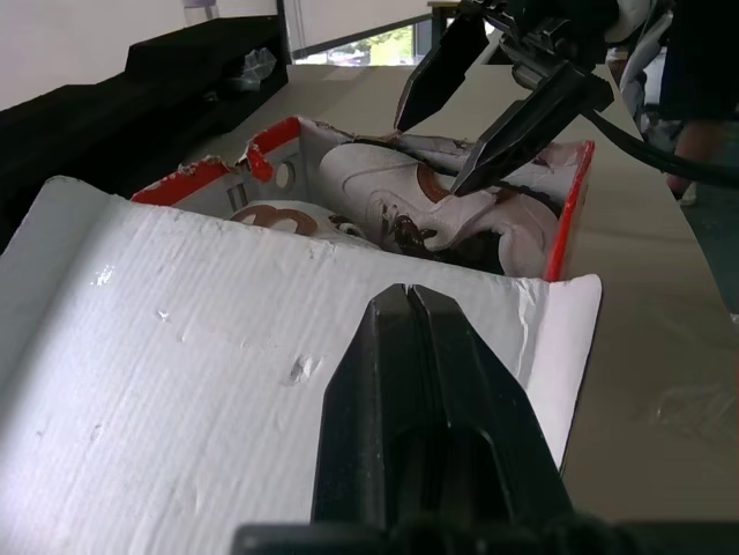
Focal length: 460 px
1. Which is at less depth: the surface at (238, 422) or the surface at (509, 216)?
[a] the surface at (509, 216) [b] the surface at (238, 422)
[b]
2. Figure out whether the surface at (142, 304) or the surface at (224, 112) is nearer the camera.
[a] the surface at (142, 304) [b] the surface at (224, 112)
[a]
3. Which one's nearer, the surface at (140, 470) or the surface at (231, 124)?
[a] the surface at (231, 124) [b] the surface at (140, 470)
[b]
